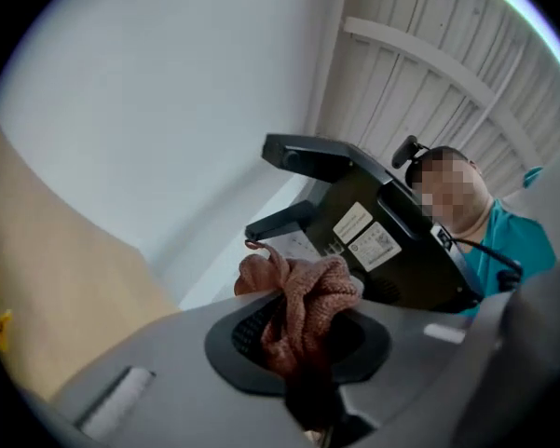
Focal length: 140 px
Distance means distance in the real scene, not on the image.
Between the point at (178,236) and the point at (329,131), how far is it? 77.9 in
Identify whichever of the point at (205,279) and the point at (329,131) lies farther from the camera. the point at (329,131)
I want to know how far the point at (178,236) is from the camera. 30.9 in
